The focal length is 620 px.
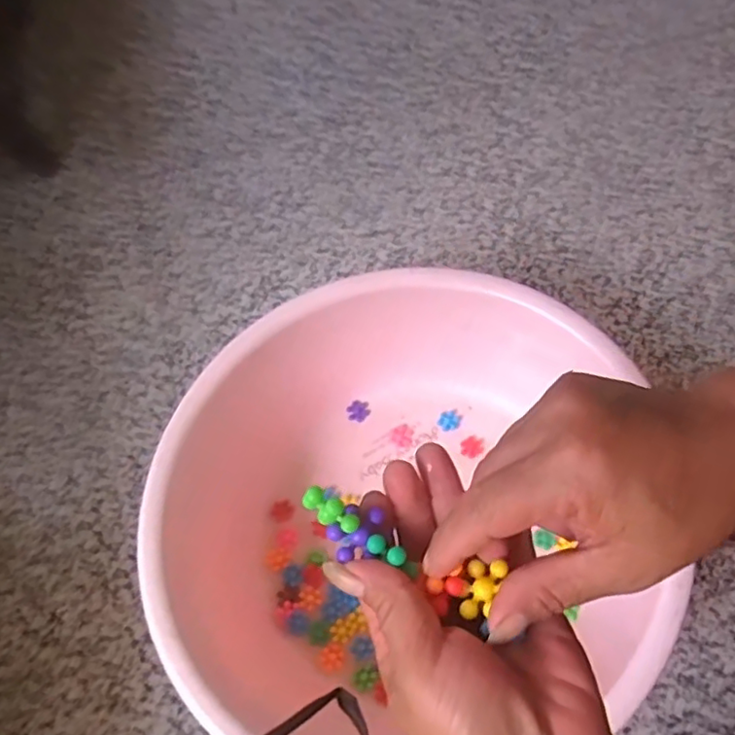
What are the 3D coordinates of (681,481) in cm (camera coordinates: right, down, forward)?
(10.8, 3.9, 19.8)

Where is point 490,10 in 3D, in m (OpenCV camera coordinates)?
(0.223, -0.615, 1.117)

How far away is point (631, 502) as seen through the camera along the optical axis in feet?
0.635

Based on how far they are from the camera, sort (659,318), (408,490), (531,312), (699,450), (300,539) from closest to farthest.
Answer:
1. (699,450)
2. (408,490)
3. (531,312)
4. (300,539)
5. (659,318)

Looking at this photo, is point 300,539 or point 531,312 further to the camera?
point 300,539

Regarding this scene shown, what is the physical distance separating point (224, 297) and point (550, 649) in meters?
0.746

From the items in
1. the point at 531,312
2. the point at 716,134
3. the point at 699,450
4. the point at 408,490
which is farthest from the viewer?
the point at 716,134

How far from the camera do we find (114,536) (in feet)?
2.515

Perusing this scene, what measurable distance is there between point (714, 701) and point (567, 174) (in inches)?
28.42

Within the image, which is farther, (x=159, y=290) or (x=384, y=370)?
(x=159, y=290)

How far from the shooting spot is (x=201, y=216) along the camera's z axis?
3.213 feet

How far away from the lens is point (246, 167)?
3.329 feet

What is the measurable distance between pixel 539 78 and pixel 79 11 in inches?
31.62

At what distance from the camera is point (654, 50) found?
1.016 metres

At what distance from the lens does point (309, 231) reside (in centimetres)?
93.5

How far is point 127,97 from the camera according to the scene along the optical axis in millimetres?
1119

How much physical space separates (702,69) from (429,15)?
470 millimetres

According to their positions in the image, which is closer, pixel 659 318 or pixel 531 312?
pixel 531 312

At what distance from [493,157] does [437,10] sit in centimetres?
36.3

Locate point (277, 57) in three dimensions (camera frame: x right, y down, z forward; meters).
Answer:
(-0.139, -0.513, 1.123)

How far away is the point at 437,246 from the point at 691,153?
41.5 cm

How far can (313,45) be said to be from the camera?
112.5cm

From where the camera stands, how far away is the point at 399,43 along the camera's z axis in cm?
110.0
